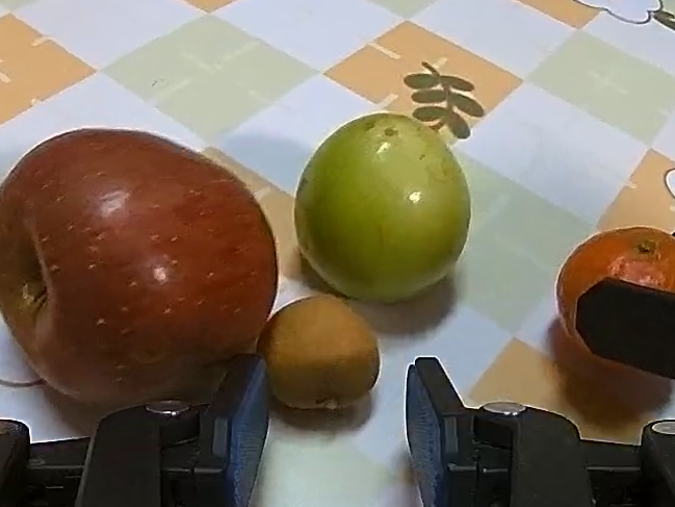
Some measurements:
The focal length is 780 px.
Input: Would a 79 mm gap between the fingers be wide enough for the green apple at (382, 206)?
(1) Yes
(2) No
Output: 1
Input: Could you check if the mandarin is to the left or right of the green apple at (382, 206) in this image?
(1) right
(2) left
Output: 1
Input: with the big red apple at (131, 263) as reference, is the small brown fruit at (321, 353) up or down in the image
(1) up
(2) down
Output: 2
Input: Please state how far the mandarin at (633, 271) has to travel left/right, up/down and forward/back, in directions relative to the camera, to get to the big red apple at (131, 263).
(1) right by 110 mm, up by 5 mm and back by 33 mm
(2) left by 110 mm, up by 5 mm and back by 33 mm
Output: 2
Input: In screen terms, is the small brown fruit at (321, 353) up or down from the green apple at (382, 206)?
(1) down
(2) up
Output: 1
